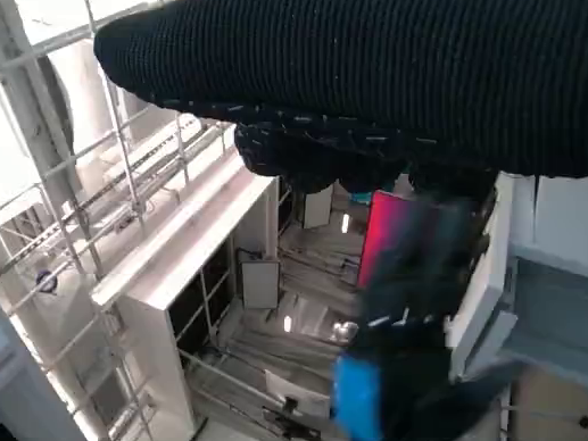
Q: I'd like the distance from the camera to the spot at x=539, y=163. (in millimetres) Answer in JSON.
A: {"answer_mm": 79}
Q: depth of the spot at x=411, y=288
(in millimetres) Answer in JSON.
A: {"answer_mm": 219}
Q: The spot at x=264, y=33 and the spot at x=539, y=163: distance? (in millimetres) Answer in JSON.
A: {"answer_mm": 58}
Q: What distance separates the spot at x=557, y=47 from the camera? (in millimetres) Answer in JSON.
A: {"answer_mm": 71}
Q: Camera distance of the spot at x=544, y=42? (in millimetres) Answer in JSON.
A: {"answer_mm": 73}
Q: Camera distance of the spot at x=264, y=33? (in millimetres) Answer in JSON.
A: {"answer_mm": 94}
Q: I want to know how far the spot at x=581, y=35 is from the camera. (in millimetres) Answer in JSON.
A: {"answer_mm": 69}
Q: Estimate the distance that separates the spot at x=547, y=65 and the spot at x=557, y=47. (in millimetres) Answer in JSON.
A: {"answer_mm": 3}
